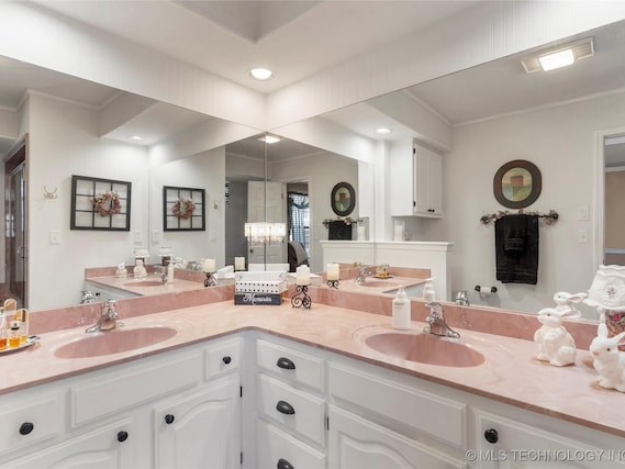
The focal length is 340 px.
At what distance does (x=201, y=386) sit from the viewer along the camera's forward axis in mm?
1428

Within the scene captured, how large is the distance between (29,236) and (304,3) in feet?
5.40

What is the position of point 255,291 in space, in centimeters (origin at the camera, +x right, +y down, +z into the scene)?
(-35, 35, 209)

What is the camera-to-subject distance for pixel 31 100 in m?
1.50

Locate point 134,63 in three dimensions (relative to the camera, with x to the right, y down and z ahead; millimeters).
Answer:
(-937, -904, 1782)

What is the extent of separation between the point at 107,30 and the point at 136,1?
292 millimetres

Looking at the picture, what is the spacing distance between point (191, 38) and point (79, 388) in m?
1.67

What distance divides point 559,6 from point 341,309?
5.45 feet

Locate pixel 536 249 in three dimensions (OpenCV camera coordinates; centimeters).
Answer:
(93, 6, 138)

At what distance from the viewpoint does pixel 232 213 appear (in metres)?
2.36

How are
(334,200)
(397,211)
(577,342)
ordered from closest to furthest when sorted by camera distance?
1. (577,342)
2. (397,211)
3. (334,200)

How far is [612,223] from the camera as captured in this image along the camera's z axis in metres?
1.21

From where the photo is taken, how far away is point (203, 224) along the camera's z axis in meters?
2.22

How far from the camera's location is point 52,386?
1.06 metres

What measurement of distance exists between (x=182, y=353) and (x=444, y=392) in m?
1.00

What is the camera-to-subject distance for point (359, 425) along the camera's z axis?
1187 millimetres

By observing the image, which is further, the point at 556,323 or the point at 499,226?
the point at 499,226

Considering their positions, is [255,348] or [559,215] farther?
[255,348]

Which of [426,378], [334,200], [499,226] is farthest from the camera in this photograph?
[334,200]

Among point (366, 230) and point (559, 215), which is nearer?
point (559, 215)

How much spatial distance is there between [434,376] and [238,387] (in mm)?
934

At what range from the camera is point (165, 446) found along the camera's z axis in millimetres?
1291

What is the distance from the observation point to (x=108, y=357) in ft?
3.99
